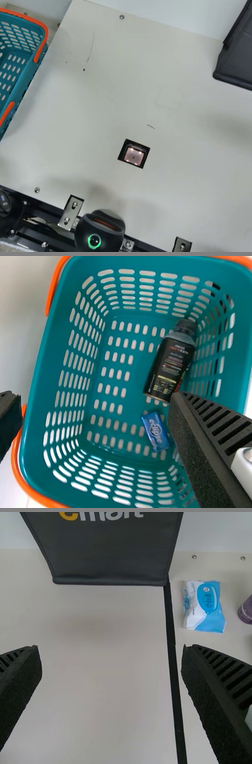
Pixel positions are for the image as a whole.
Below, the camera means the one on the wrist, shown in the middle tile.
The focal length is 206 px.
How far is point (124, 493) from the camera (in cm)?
32.3
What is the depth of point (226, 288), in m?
0.290
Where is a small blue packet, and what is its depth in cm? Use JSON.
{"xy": [156, 431], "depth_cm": 41.3}
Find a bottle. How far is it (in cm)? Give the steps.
Position in the image: (171, 363)
Edge pixels: (154, 397), (191, 320)
Size in pixels = √((191 - 154)² + (397 - 320)²) = 85 px
True size ≈ 16.4 cm
Depth = focal length × true size / size in pixels = 206 × 16.4 / 85 = 39.7 cm
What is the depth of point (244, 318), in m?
0.254
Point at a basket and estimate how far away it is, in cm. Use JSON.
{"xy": [38, 398], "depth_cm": 27.8}
